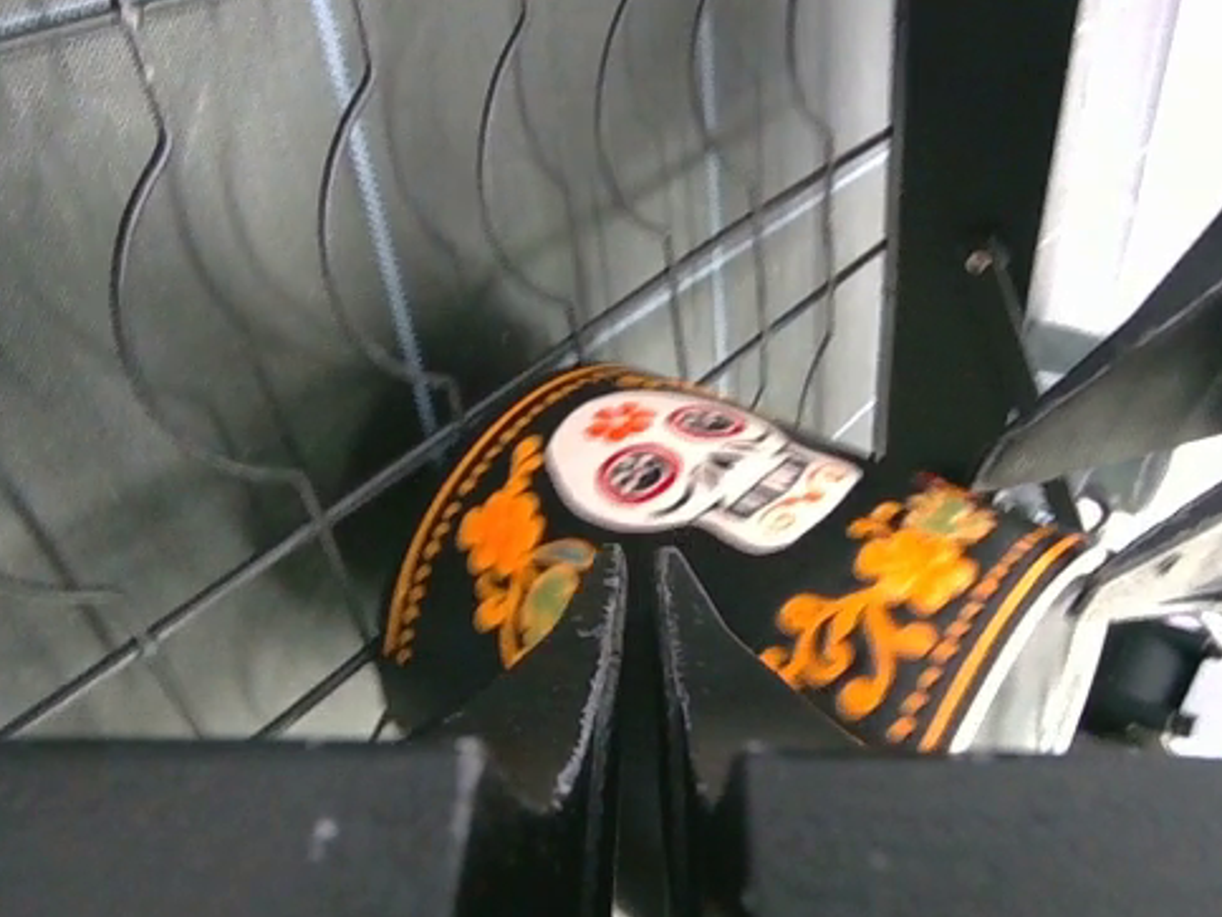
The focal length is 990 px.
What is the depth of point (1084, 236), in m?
0.58
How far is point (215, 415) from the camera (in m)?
0.18
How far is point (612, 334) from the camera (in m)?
0.27
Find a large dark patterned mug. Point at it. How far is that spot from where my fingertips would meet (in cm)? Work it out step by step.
Where the fingertips would meet: pixel (633, 559), depth ≈ 14.9 cm
Large dark patterned mug: pixel (897, 597), depth ≈ 15.6 cm
Forward = object depth - fingertip depth = 15.6 - 14.9 = 0.7 cm
Right of the fingertips ≈ 4.1 cm
Down from the fingertips ≈ 0.7 cm
Straight-line distance = sqrt(forward^2 + right^2 + down^2) = sqrt(0.7^2 + 4.1^2 + 0.7^2) = 4.2 cm
